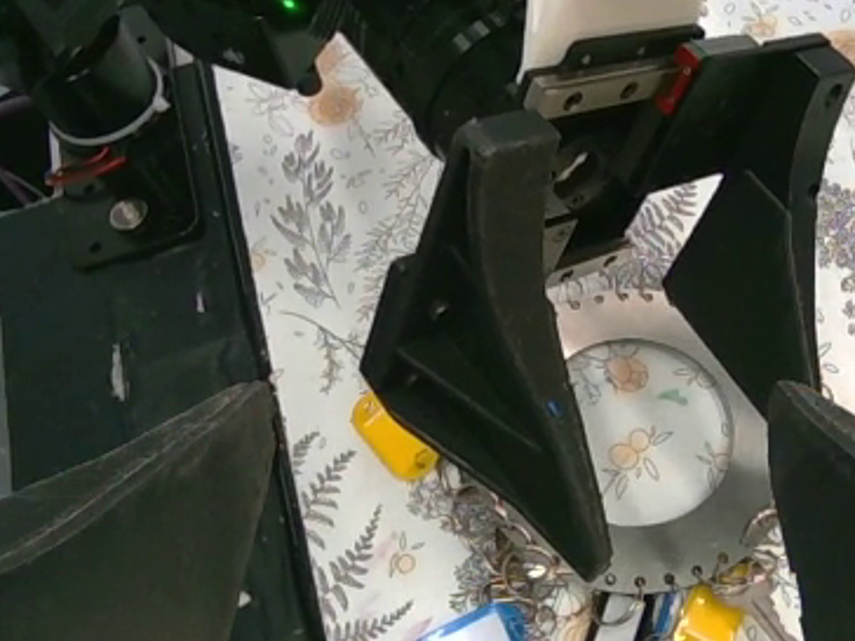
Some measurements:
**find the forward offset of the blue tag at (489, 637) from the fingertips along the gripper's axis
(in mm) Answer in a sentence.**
The along-axis distance from the fingertips to the blue tag at (489, 637) works out to 45 millimeters.

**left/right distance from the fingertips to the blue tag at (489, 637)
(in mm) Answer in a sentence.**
Measured left/right from the fingertips, the blue tag at (489, 637) sits 13 millimeters to the left.

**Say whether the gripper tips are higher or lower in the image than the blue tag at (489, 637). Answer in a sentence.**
The gripper tips are higher in the image.

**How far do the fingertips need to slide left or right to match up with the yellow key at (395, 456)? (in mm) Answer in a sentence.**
Seen from the wrist camera, the yellow key at (395, 456) is offset from the fingertips by 55 millimeters to the left.

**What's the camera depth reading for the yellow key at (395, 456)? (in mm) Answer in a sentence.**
The depth at the yellow key at (395, 456) is 401 millimeters.

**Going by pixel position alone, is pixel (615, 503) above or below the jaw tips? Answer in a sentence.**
Pixel (615, 503) appears below the jaw tips in the frame.

